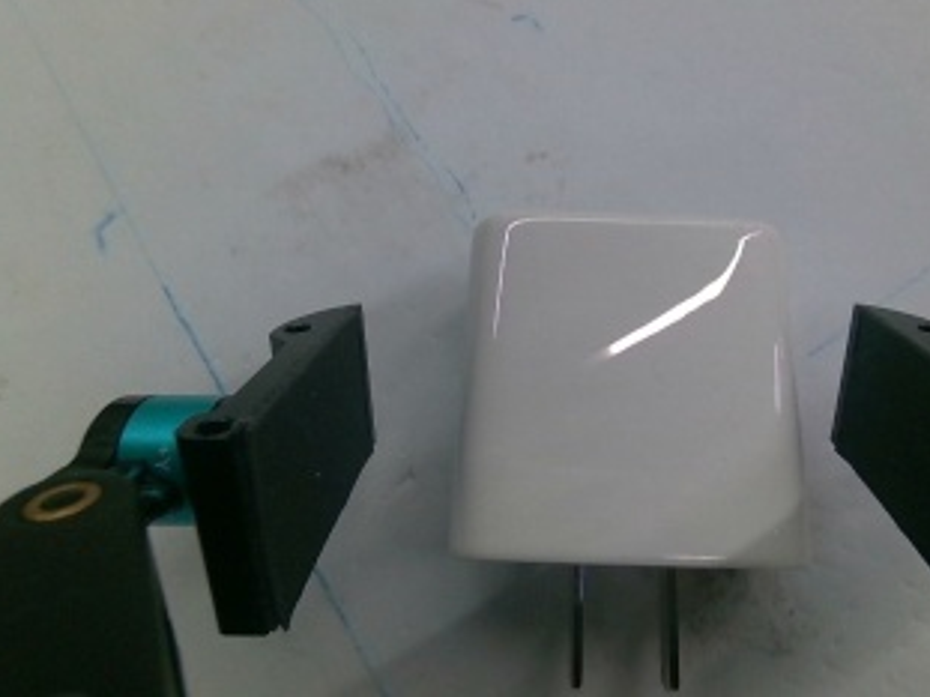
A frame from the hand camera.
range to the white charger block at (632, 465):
0.083m
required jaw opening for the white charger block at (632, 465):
0.043m
